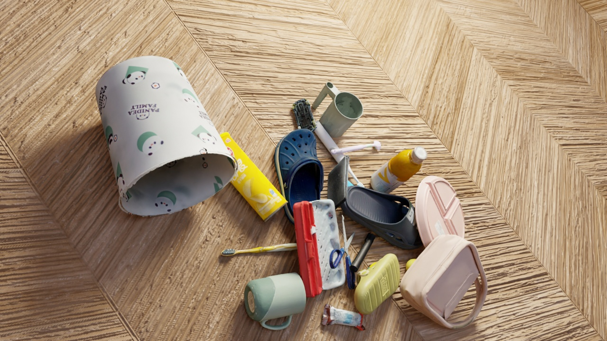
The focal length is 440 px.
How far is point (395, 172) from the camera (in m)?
1.06
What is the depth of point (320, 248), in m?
0.93
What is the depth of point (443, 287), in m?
0.99
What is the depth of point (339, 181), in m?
1.04
